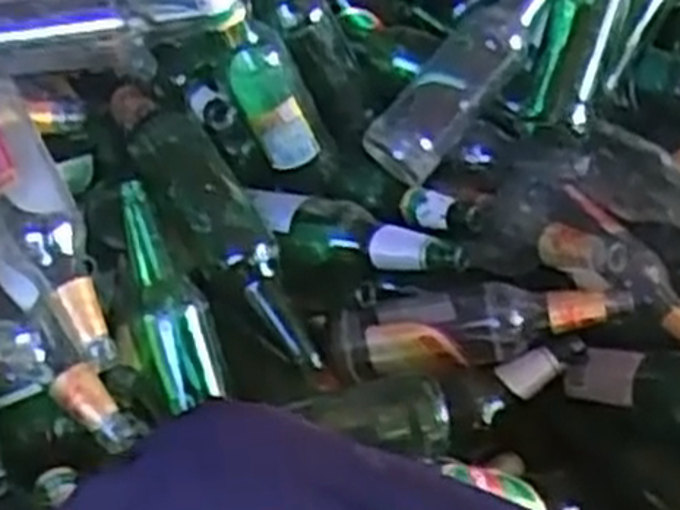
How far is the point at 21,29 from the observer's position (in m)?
0.873

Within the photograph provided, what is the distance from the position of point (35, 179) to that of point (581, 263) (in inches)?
17.84

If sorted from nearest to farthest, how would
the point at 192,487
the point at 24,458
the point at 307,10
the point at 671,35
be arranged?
the point at 192,487 < the point at 24,458 < the point at 307,10 < the point at 671,35

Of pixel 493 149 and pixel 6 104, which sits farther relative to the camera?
pixel 493 149

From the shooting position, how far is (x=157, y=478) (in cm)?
45.7

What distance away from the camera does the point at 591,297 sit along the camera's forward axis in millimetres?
907

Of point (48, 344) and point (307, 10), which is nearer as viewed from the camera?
point (48, 344)

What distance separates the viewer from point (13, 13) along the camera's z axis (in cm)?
88.1

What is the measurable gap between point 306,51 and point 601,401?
0.394 metres

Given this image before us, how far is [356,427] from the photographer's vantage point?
0.818 m

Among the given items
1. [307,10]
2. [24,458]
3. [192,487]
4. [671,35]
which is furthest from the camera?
[671,35]

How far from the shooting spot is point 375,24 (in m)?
1.030

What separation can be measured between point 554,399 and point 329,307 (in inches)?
8.23

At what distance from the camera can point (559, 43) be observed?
100.1 cm

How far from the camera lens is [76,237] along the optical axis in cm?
80.9

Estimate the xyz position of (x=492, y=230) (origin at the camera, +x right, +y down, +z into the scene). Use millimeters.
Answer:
(132, -22, 935)

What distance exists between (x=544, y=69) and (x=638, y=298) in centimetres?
23.3

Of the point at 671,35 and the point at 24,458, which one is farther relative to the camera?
the point at 671,35

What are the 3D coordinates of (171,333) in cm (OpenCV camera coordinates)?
(-13.8, 6.5, 87.0)

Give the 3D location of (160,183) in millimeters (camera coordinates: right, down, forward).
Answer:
(-161, -64, 940)

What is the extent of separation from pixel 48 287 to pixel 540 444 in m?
0.423

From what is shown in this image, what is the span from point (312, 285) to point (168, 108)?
0.201 meters

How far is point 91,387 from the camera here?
0.807m
